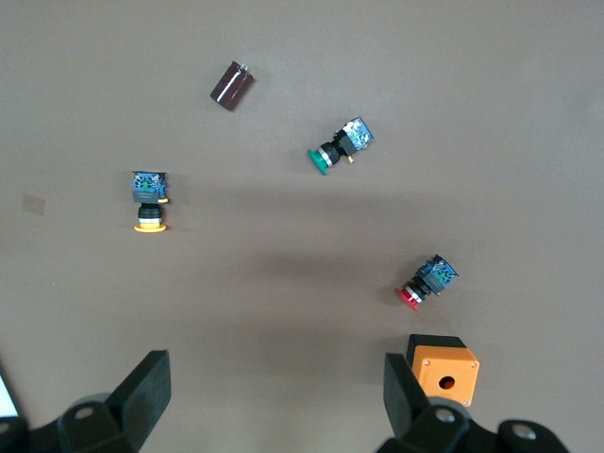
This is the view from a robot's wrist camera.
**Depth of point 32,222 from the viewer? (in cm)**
50 cm

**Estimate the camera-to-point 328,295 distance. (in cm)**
52 cm

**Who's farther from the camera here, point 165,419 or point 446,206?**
Point 165,419

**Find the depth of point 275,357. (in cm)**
55 cm

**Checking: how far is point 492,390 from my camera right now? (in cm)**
56 cm

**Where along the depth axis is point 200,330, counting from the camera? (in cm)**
54 cm

